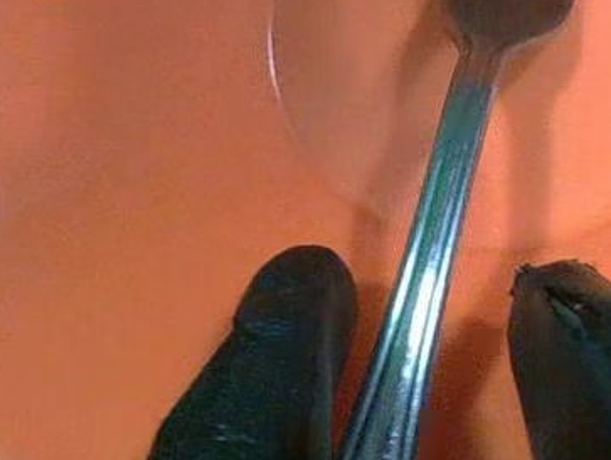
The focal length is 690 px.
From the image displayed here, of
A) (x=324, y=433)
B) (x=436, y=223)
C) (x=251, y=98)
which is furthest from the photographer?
(x=251, y=98)

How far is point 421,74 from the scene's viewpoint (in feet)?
0.432

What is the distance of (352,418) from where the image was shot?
0.294 feet

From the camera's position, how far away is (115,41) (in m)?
0.137

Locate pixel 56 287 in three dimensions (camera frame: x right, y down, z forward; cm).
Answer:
(-4.2, 1.0, 12.2)

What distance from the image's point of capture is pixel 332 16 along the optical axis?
0.138m

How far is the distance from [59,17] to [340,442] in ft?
0.318

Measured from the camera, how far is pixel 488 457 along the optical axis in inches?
3.90

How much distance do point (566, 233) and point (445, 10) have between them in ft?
0.157

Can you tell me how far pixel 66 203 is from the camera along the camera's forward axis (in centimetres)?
12.9

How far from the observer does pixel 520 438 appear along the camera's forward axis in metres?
0.100

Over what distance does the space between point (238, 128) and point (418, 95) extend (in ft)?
0.119

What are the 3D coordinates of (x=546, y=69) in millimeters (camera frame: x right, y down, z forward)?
(46, -30, 126)

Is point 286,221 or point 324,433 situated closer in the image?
point 324,433

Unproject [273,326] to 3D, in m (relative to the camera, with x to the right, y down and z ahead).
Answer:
(-0.003, 0.011, 0.076)

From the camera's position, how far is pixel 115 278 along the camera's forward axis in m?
0.123

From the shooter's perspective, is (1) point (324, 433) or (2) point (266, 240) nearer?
(1) point (324, 433)

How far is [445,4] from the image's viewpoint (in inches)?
4.95

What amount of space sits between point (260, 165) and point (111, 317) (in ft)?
0.131

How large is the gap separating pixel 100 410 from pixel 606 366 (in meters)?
0.076

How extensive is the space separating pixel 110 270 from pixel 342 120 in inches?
2.05

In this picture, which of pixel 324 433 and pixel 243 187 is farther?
pixel 243 187

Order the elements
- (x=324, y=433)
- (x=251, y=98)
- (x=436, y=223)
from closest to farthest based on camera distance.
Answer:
1. (x=324, y=433)
2. (x=436, y=223)
3. (x=251, y=98)
